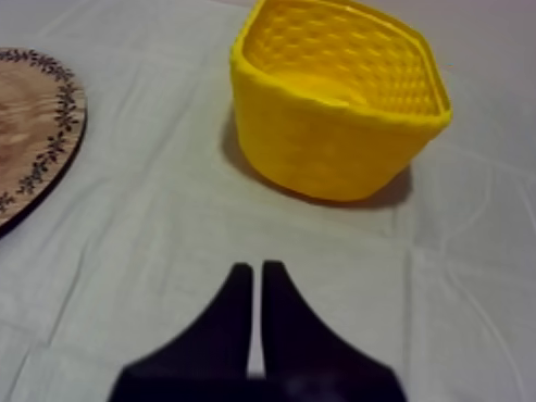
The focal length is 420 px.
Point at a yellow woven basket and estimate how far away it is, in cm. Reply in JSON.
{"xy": [357, 123], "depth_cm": 27.8}
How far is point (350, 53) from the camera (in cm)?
45.4
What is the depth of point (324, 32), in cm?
44.1
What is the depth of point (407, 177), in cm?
40.4
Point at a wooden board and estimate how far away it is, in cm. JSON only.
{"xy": [7, 118], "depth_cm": 34.5}
